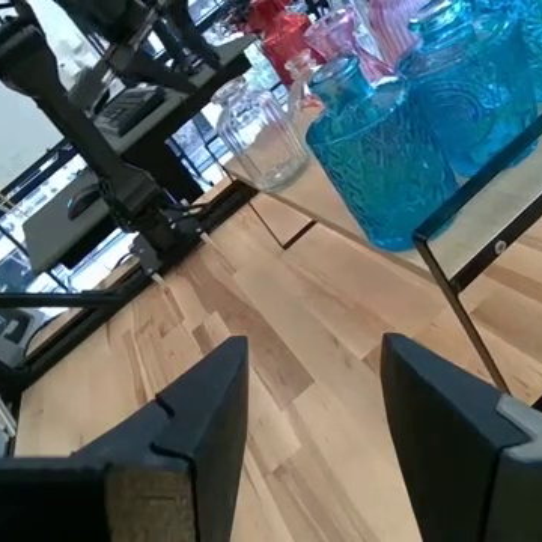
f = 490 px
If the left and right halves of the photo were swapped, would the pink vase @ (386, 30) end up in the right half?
no
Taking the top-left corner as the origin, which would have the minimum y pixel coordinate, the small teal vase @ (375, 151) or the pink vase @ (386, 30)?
the pink vase
